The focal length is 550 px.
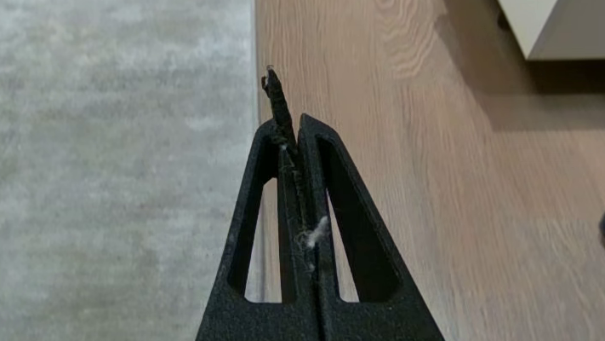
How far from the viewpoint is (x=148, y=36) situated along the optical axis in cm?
113.4

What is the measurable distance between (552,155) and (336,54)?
17.48 inches

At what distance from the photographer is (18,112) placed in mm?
987

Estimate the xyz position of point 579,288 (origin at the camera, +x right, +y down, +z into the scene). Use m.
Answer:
(0.408, 0.175, 0.864)

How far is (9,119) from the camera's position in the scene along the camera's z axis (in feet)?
3.197

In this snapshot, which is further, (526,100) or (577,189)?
(526,100)

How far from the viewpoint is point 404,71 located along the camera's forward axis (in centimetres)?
112.5

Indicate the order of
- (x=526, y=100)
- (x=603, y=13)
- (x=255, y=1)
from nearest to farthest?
1. (x=603, y=13)
2. (x=526, y=100)
3. (x=255, y=1)

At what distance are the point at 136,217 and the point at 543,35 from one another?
733mm

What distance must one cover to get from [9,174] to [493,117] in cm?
87.7

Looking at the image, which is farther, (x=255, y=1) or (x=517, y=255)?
(x=255, y=1)

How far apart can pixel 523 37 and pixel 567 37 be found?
7.1 centimetres

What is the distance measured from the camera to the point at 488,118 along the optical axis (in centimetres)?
106.1

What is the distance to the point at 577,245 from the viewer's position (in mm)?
908

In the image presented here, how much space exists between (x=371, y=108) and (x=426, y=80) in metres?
0.140

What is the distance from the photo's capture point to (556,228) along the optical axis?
92.5 cm

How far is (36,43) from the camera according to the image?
43.23 inches

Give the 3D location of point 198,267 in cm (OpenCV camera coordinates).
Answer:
(-15.8, 14.6, 82.7)

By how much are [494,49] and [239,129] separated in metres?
0.569

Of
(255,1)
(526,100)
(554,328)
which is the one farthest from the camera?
(255,1)

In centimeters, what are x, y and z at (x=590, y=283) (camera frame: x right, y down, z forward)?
(42.8, 16.9, 87.1)

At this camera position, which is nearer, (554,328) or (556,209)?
(554,328)

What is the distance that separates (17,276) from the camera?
801 millimetres
